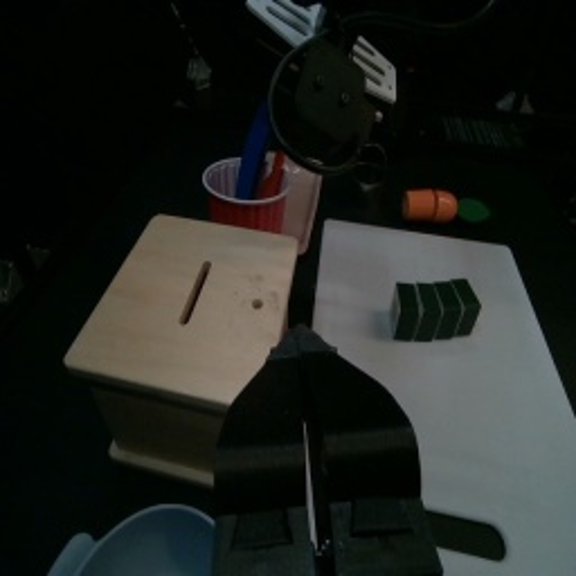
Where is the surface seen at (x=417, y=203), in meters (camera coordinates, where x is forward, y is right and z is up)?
(0.509, 0.190, 0.100)

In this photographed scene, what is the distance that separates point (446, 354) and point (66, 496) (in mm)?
383

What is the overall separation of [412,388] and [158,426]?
24.6 cm

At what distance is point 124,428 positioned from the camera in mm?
279

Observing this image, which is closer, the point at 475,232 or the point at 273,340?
the point at 273,340

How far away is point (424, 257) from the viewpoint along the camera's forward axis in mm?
481

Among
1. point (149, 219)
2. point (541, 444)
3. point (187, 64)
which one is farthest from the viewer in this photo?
point (187, 64)

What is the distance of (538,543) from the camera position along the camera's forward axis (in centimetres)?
27.5

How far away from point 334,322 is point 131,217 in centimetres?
32.8

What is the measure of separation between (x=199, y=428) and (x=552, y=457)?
31.7 cm

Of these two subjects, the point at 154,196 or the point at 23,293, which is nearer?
the point at 23,293

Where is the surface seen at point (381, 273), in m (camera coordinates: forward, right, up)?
(0.459, 0.123, 0.021)

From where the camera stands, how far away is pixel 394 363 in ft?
1.231

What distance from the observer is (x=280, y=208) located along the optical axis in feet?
1.246

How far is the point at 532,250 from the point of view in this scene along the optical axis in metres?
0.496

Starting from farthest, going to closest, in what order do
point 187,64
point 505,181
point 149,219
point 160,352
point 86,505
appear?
point 187,64 > point 505,181 > point 149,219 > point 86,505 > point 160,352

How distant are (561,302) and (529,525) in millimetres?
252

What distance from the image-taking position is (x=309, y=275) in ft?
1.487

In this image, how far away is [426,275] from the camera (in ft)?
1.508

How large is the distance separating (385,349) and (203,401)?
0.230 metres

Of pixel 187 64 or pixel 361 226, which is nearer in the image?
pixel 361 226

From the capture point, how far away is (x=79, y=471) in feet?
0.983

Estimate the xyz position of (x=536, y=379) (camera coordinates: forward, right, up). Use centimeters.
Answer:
(36.7, 26.5, -6.8)
